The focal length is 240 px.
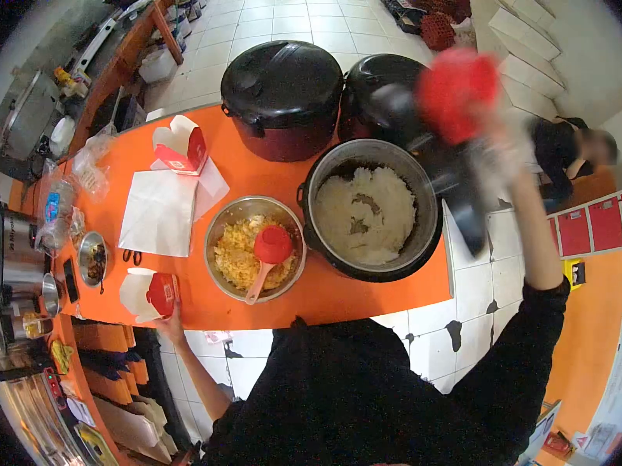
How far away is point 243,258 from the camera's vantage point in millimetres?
537

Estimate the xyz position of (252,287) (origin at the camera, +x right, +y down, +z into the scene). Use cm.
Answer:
(-12.9, 12.0, 50.7)

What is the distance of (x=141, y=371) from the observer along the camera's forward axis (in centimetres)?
101.2

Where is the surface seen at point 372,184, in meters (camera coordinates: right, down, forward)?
(0.136, -0.107, 0.510)

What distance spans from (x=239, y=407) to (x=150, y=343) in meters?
1.430

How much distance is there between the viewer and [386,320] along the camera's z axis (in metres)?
1.387

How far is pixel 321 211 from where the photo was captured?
47.9 centimetres

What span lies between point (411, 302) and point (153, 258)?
0.709m

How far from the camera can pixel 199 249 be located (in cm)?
56.9

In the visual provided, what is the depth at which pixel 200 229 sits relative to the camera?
0.577 meters

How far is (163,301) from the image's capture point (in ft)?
1.468

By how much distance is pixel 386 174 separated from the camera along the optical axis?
0.505 meters

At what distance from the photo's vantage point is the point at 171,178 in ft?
1.934

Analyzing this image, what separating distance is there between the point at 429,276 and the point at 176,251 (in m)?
0.675

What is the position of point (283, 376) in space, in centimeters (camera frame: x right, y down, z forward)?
(-4.1, 20.7, 29.7)
